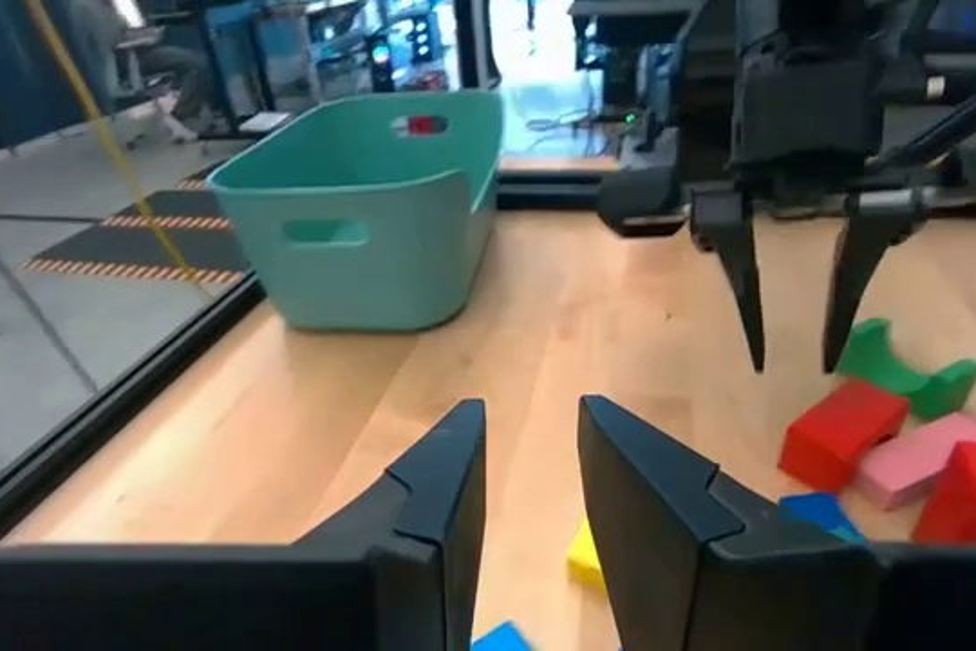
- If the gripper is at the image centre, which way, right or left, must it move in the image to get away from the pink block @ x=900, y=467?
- Left.
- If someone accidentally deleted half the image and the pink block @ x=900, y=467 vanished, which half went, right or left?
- Right.
